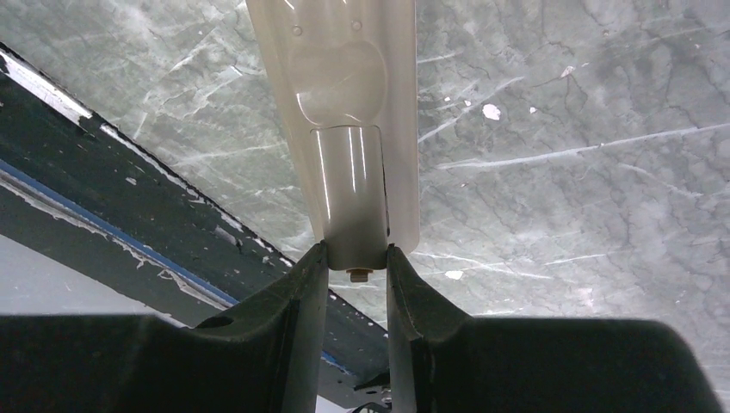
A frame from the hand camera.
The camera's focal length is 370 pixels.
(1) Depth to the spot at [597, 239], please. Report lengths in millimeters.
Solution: approximately 192 mm
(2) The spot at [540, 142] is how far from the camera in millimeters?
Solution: approximately 153 mm
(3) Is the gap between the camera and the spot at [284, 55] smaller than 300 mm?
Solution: yes
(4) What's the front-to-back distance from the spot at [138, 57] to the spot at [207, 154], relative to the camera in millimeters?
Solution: approximately 30 mm
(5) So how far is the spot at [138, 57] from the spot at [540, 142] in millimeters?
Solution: approximately 159 mm
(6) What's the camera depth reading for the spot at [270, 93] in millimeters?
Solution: approximately 144 mm
